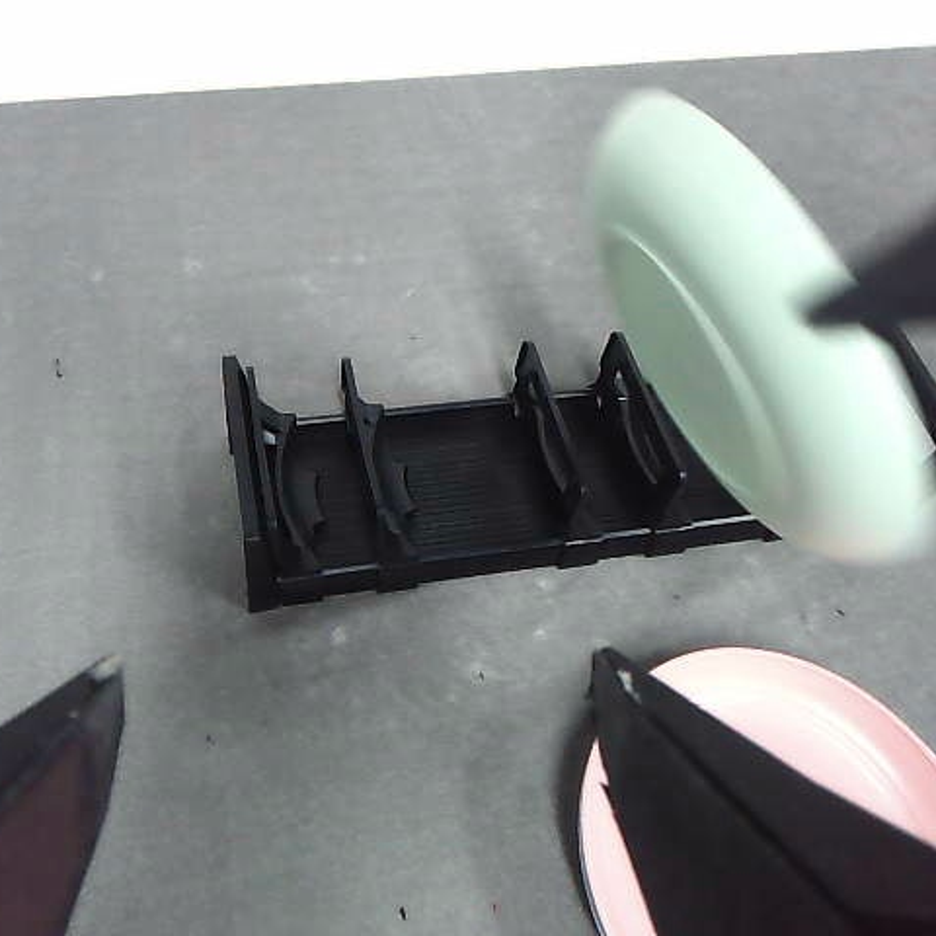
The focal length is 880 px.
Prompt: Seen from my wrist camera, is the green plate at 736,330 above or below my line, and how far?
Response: Offset is 1.8 cm up.

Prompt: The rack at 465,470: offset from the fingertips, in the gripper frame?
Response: Shift 6.3 cm right, 11.9 cm down and 39.9 cm forward.

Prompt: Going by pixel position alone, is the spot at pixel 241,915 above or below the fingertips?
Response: The spot at pixel 241,915 appears below the fingertips in the frame.

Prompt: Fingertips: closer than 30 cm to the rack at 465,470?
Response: No

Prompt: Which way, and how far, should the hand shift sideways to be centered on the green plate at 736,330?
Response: Probably 10.8 cm right.

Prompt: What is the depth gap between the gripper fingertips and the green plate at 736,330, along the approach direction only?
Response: Roughly 15.0 cm ahead of the tips.

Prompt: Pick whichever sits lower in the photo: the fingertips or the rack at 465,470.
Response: In the photo, the fingertips appear lower than the rack at 465,470.

